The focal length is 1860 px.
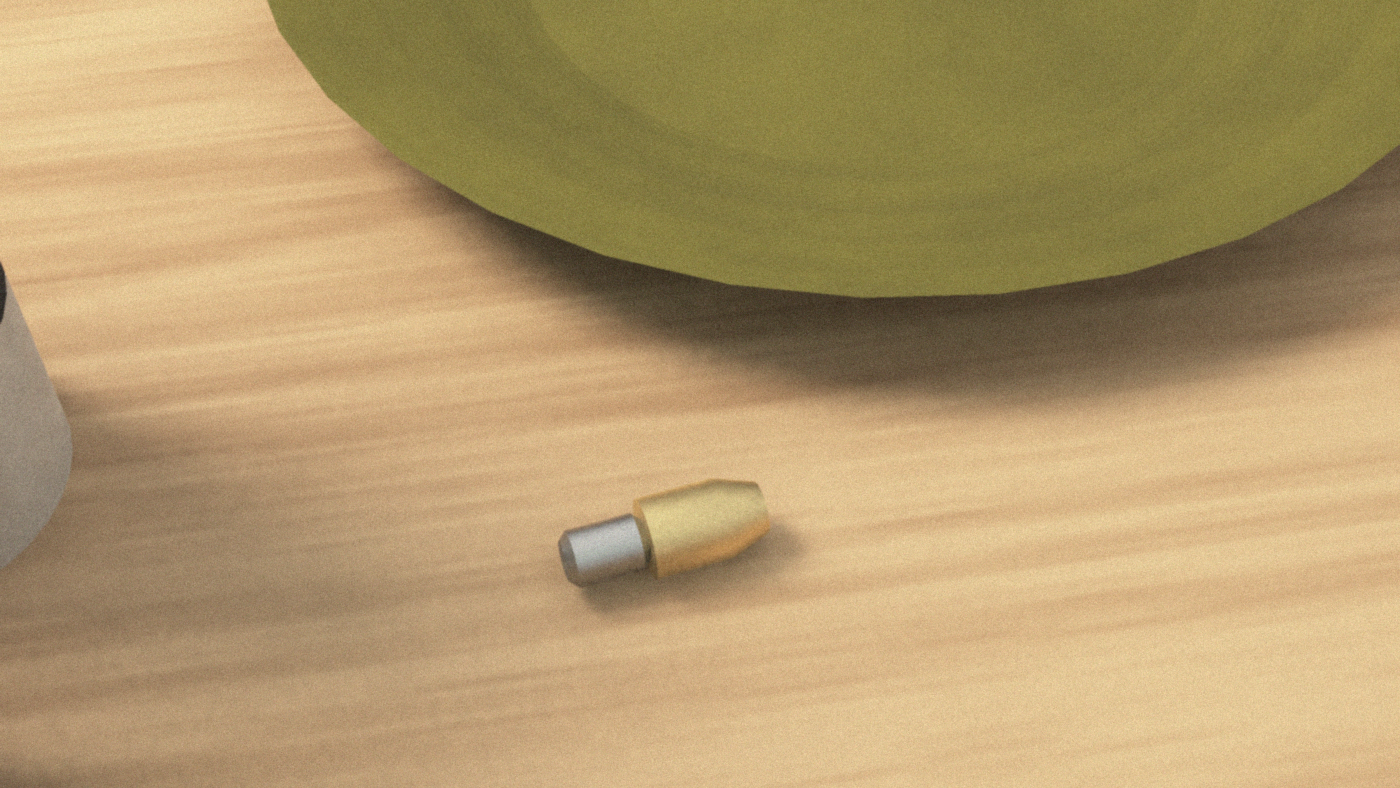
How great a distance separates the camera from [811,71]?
389 millimetres

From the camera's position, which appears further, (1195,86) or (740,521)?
(1195,86)

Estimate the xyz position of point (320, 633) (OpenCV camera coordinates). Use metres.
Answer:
(-0.062, 0.039, 0.304)

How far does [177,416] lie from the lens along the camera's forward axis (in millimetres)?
334

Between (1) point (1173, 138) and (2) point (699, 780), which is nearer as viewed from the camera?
(2) point (699, 780)

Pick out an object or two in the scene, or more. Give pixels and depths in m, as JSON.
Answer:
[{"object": "plug", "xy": [668, 532], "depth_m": 0.301}]

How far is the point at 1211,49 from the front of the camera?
38.9cm

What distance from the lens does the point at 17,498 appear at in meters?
0.309

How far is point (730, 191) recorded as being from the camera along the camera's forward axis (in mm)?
357

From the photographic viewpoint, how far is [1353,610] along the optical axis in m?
0.305

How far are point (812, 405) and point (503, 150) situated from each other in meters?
0.078

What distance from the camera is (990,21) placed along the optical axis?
1.309ft

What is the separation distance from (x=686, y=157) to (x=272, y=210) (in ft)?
0.272

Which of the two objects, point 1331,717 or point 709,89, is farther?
point 709,89

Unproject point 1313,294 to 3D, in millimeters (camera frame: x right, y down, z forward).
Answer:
(116, -19, 351)

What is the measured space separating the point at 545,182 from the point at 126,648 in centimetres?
11.2

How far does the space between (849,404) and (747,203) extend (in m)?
0.046

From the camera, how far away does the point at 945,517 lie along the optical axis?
0.318m
